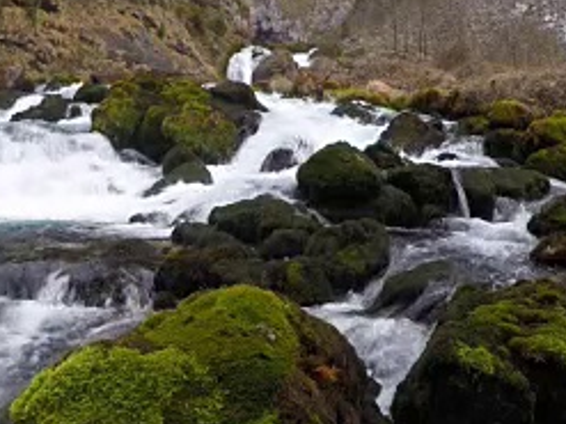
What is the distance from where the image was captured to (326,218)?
16.0 meters

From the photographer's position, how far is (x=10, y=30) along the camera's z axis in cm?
4101

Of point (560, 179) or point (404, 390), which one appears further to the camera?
point (560, 179)

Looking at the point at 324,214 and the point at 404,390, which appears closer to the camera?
the point at 404,390

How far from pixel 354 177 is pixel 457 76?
91.3 ft

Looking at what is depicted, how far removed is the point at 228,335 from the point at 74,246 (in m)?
6.95

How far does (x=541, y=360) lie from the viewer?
8748 mm

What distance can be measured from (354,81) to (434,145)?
20222 millimetres

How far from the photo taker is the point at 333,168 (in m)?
16.4

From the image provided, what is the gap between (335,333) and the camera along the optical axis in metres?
8.93

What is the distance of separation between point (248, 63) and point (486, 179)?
48.2 metres

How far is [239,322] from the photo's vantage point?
7588 mm

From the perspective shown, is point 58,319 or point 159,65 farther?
point 159,65

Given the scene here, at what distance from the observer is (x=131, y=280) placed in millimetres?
12102

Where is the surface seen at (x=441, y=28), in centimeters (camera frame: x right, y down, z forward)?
(1194, -1412, 8088)

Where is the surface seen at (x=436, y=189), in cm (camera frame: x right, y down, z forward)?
(242, -36, 1671)

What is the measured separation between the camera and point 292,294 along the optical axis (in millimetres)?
11892

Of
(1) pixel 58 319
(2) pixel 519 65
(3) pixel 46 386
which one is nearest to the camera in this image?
(3) pixel 46 386

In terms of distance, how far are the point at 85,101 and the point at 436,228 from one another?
546 inches

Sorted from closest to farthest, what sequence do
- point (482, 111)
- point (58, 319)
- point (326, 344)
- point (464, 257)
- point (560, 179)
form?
point (326, 344) < point (58, 319) < point (464, 257) < point (560, 179) < point (482, 111)

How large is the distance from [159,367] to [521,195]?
12030 millimetres

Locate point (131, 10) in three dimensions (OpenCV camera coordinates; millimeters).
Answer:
(-8450, -11293, 55645)

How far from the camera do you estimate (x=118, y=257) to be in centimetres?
1313
